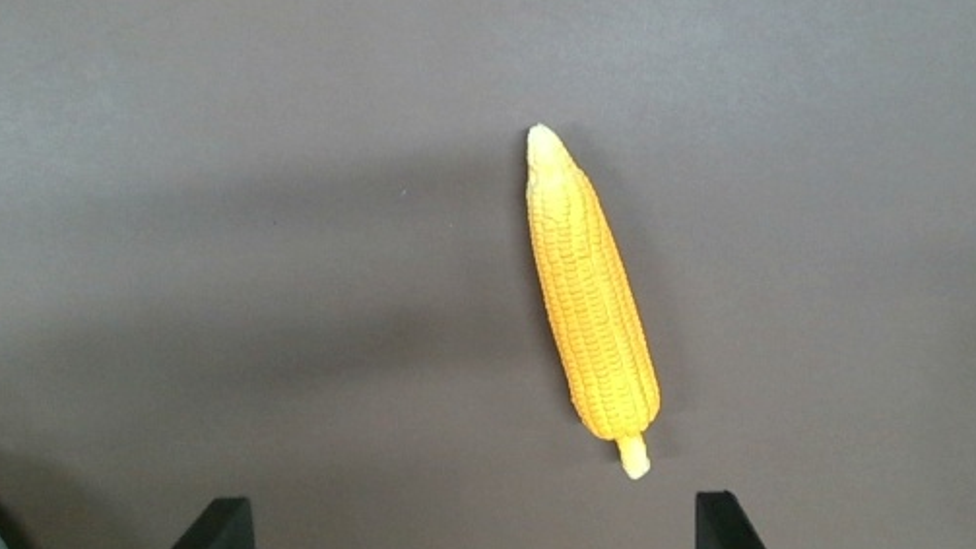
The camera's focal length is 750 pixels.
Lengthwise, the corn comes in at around twenty-one centimetres.
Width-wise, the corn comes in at five centimetres.
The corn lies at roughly forty-one centimetres from the camera.
